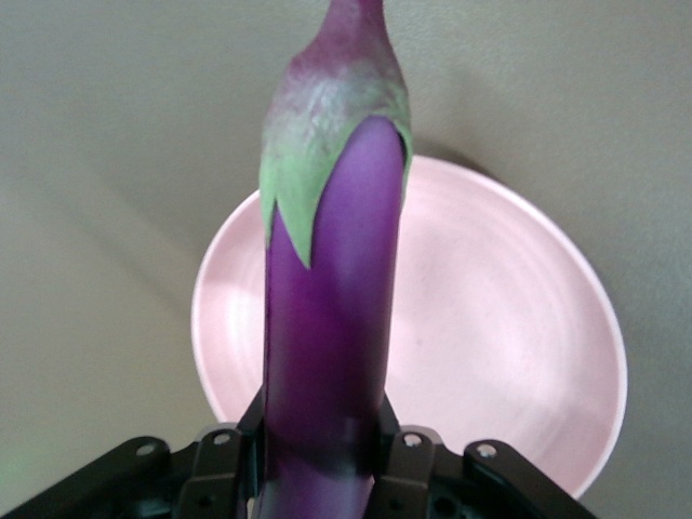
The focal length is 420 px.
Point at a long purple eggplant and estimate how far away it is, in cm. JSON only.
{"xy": [337, 134], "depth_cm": 9.5}
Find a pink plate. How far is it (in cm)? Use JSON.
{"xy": [508, 350], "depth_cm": 19.2}
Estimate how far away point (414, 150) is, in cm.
18.7
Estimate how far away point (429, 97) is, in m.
0.178
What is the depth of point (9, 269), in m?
0.298
